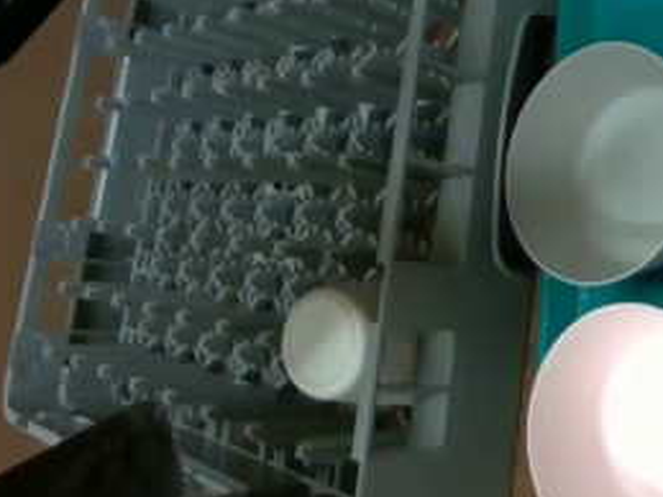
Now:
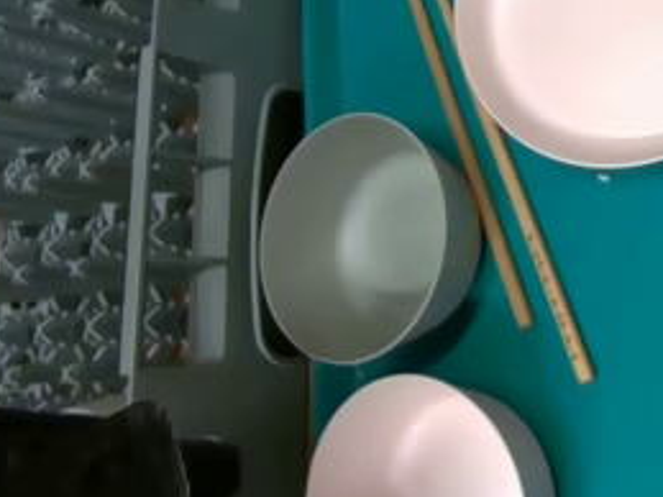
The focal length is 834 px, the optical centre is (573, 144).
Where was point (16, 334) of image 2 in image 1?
[278, 212]
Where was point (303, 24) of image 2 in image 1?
out of view
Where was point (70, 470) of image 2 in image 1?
on the gripper
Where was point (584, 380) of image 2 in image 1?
out of view
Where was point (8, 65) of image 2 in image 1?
out of view
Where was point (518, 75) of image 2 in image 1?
out of view
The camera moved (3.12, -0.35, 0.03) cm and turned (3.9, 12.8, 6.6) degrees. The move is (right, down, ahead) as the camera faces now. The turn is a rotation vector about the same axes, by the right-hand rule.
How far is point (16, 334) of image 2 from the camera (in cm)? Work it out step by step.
Match in image 1: (278, 212)
Lens distortion: too large to triangulate
Depth ≈ 53.8 cm
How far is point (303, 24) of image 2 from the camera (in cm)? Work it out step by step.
Match in image 1: out of view, so can't triangulate
Depth ≈ 48.6 cm
